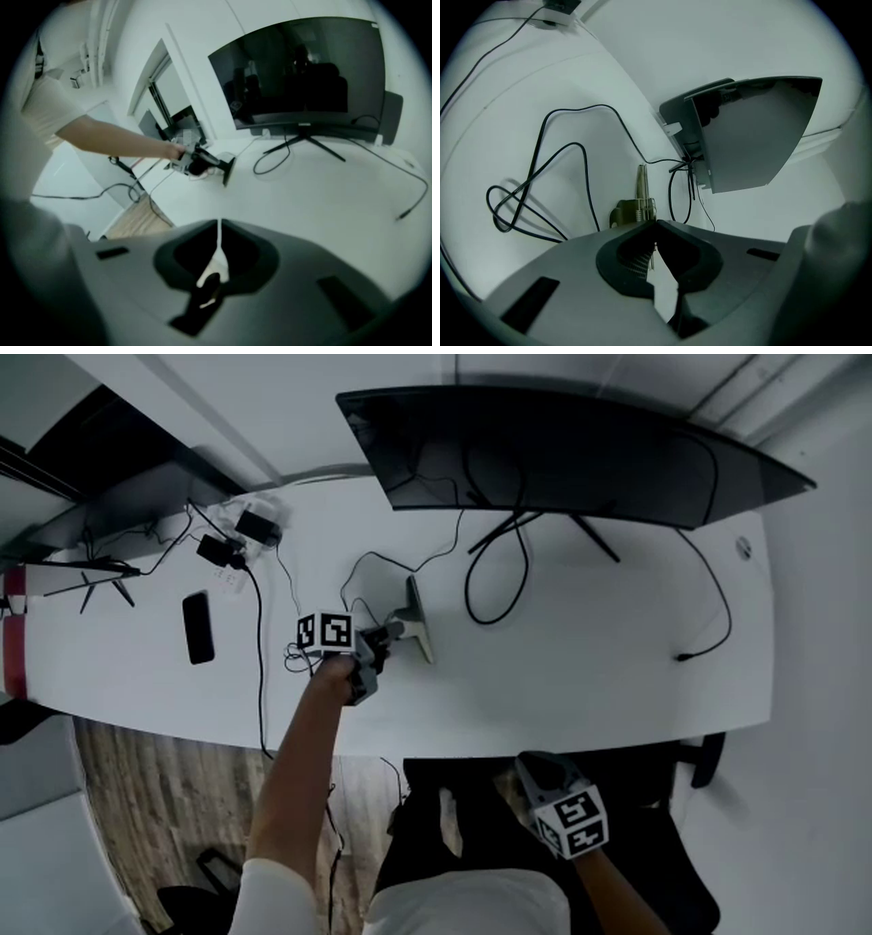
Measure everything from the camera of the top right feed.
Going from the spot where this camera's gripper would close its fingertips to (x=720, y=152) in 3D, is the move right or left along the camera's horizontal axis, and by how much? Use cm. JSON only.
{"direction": "right", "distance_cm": 18.7}

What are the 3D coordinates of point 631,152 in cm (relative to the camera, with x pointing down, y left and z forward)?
(-3.1, 3.8, 16.2)

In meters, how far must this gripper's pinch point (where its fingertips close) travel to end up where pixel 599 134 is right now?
0.125

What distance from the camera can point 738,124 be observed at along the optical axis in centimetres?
18.4

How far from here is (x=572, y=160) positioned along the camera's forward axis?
0.080 m

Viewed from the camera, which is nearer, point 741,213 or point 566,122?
point 566,122

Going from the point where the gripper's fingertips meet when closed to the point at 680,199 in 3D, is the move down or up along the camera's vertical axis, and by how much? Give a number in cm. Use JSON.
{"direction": "down", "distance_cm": 4.2}

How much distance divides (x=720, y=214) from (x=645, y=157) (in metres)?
1.070

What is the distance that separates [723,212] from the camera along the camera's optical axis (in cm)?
88.0

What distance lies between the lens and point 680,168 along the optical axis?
1.170 feet

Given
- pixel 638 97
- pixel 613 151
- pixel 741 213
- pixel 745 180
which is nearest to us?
pixel 613 151

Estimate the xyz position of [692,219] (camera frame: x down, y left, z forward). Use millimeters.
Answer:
(223, -167, 426)

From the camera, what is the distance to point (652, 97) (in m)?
0.287

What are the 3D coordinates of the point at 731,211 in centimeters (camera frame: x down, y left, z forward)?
(39.9, -75.5, 84.3)

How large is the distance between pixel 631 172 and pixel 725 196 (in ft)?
3.665

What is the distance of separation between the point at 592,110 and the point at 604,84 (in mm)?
68

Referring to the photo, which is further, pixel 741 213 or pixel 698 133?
pixel 741 213

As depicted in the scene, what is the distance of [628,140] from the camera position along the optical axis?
0.525ft

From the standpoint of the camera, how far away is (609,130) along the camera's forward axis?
0.127 meters

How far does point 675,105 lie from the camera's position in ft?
0.853

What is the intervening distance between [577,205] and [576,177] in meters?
0.026

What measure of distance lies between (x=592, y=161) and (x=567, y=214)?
0.187ft

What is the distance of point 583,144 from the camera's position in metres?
0.092

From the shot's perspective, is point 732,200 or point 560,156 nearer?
point 560,156

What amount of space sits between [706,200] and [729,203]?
0.248 m

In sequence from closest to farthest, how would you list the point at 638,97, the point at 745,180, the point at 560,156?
the point at 560,156, the point at 638,97, the point at 745,180

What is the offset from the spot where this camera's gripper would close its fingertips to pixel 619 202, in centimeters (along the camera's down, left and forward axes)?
(-1.6, 5.2, 0.6)
